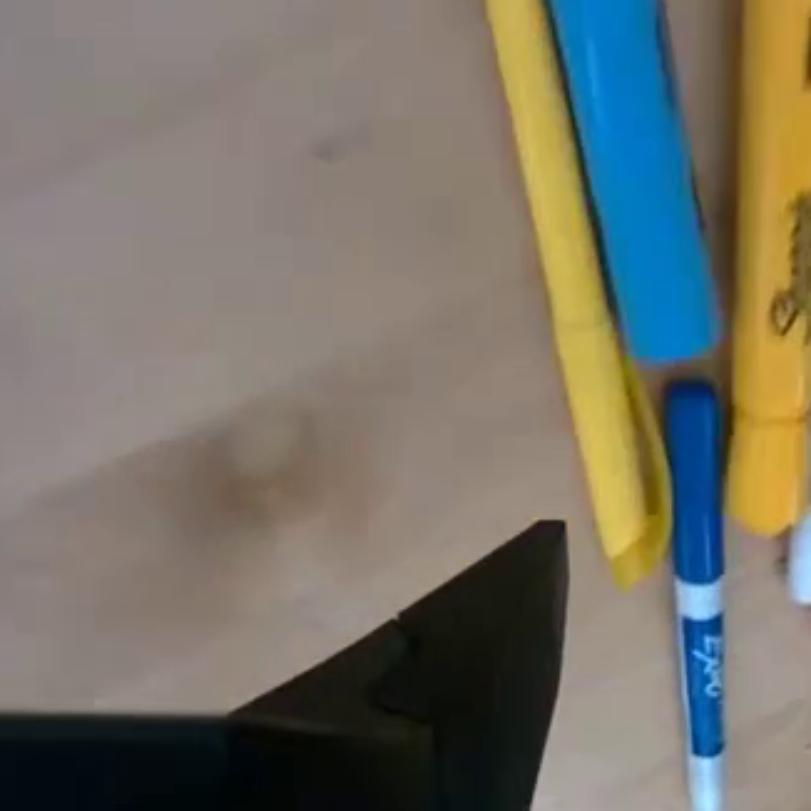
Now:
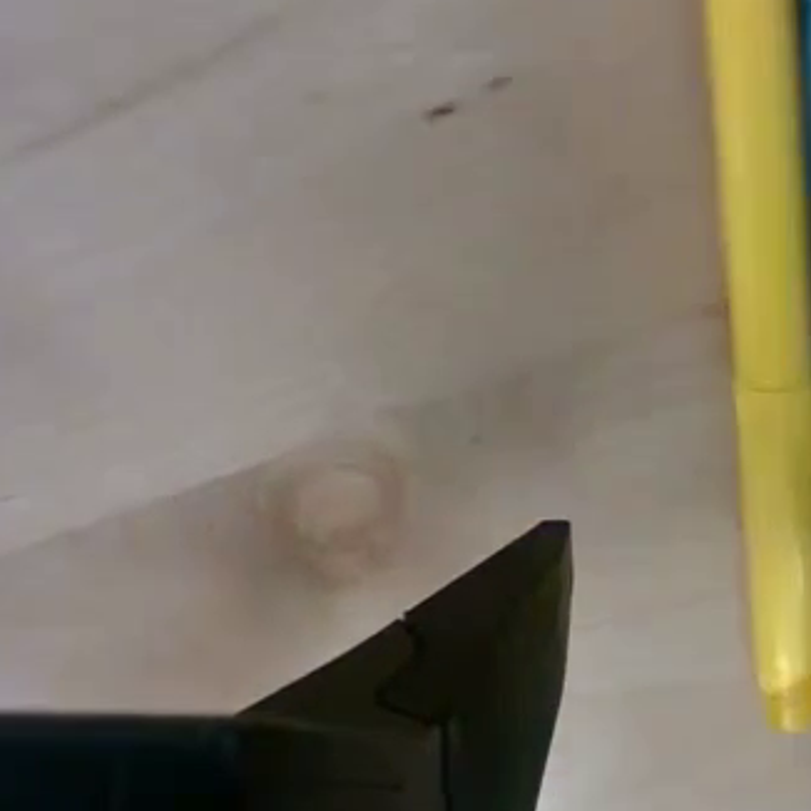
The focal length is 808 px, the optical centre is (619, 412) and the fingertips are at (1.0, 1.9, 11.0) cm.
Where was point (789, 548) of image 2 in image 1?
[612, 447]
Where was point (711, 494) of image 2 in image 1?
[551, 414]
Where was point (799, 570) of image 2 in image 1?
[622, 463]
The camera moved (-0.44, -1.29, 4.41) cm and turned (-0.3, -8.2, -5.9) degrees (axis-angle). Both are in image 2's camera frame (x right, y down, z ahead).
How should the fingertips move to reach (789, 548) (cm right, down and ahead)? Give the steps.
In image 1: (612, 447)
Lens distortion: small
With the camera's turn undone = (612, 447) rotated by (0.3, 8.2, 5.9) degrees = (725, 448)
Disparity in y = 448 - 548 = -100 px
Pixels from centre = 448 - 412 = 36 px
Depth = (focal length · move down - pixels from centre · move ahead) / disparity = (808 · (-1.29) - 36 · 4.41) / (-100) = (-1042.32 - 158.76) / (-100) = -1201.08 / (-100) = 12.0 cm
Right of the camera = (x - centre x) · depth / focal length = (789 - 619) · 12.0 / 808 = 2.5 cm
Down from the camera = (y - centre y) · depth / focal length = (548 - 412) · 12.0 / 808 = 2.0 cm
From the fingertips = (right, down, depth) - fingertips = (2.5, 2.0, 12.0) - (1.0, 1.9, 11.0) = (1.5, 0.1, 1.0) cm
Between the fingers? maybe
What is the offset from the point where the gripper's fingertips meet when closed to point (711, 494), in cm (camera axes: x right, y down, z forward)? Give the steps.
In image 1: (551, 414)
Lens distortion: small
With the camera's turn undone = (551, 414) rotated by (0.3, 8.2, 5.9) degrees = (667, 409)
Disparity in y = 409 - 494 = -85 px
Pixels from centre = 409 - 412 = -3 px
Depth = (focal length · move down - pixels from centre · move ahead) / disparity = (808 · (-1.29) - (-3) · 4.41) / (-85) = (-1042.32 - (-13.23)) / (-85) = -1029.09 / (-85) = 12.1 cm
Right of the camera = (x - centre x) · depth / focal length = (711 - 619) · 12.1 / 808 = 1.4 cm
Down from the camera = (y - centre y) · depth / focal length = (494 - 412) · 12.1 / 808 = 1.2 cm
From the fingertips = (right, down, depth) - fingertips = (1.4, 1.2, 12.1) - (1.0, 1.9, 11.0) = (0.4, -0.7, 1.1) cm
Between the fingers? maybe
